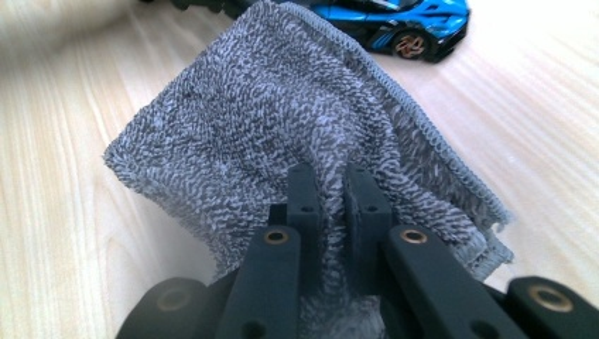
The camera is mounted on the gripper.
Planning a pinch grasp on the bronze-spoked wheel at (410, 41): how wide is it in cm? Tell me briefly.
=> About 2.2 cm, judging by the image.
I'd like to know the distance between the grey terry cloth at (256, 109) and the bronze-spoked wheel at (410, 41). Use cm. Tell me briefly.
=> They're about 12.8 cm apart.
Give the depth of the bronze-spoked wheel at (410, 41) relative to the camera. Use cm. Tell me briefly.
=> It's about 19.2 cm away.
